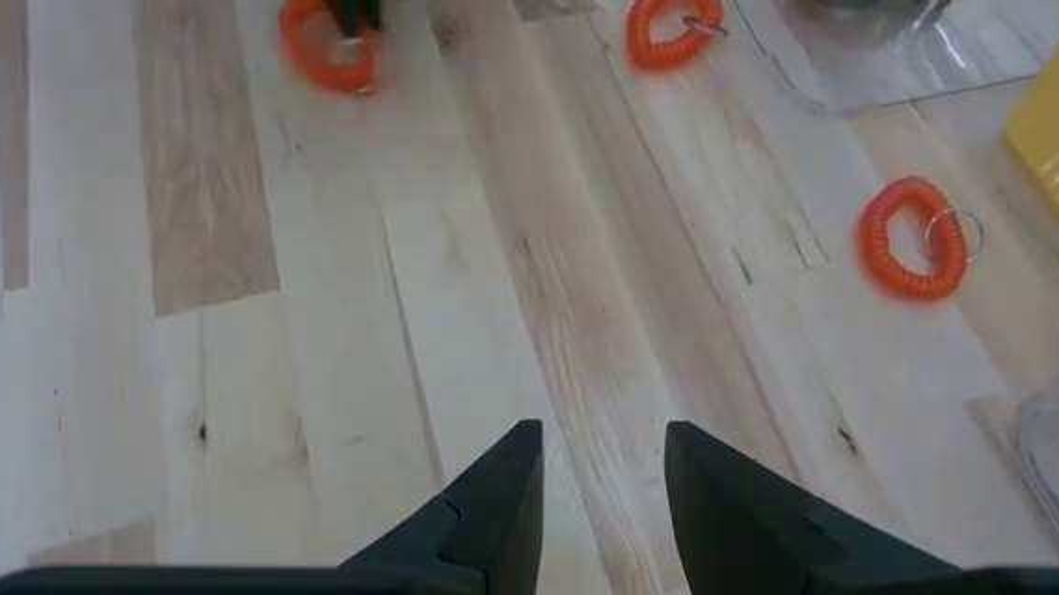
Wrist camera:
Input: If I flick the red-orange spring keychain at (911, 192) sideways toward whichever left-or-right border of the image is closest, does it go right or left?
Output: Right.
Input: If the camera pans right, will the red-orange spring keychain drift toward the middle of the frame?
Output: Yes.
